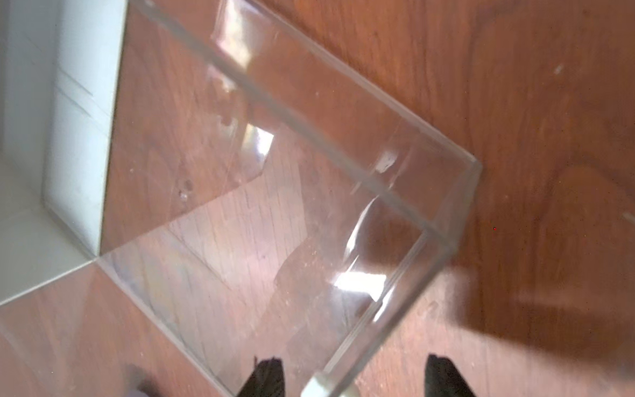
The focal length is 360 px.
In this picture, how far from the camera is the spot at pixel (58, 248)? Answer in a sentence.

In this image, the depth of the spot at pixel (58, 248) is roughly 19.3 cm.

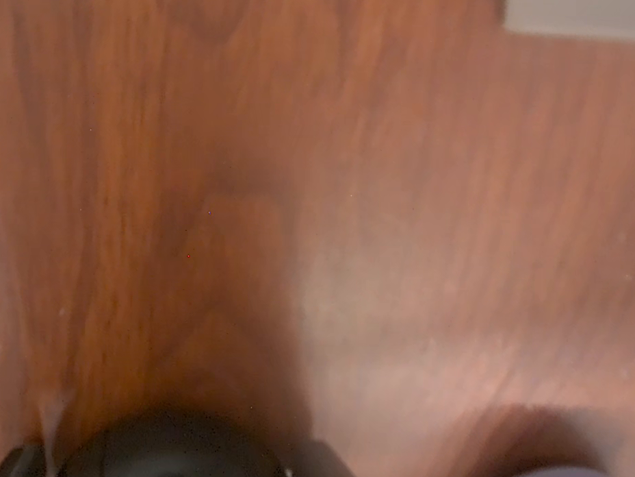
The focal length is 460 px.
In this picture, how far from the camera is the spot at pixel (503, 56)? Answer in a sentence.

In this image, the depth of the spot at pixel (503, 56) is roughly 8.1 cm.

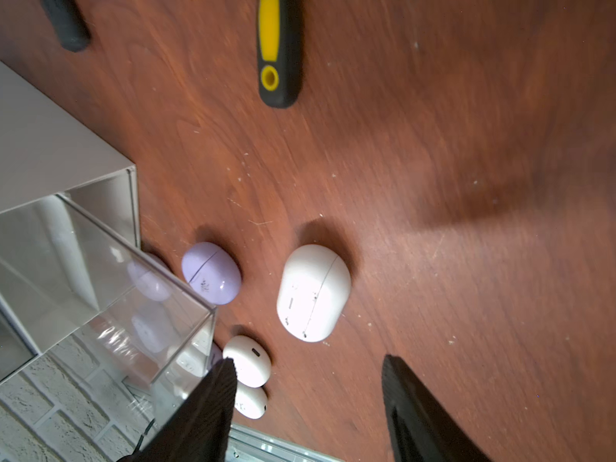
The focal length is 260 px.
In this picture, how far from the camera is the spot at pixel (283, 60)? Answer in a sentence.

In this image, the depth of the spot at pixel (283, 60) is roughly 9.8 cm.

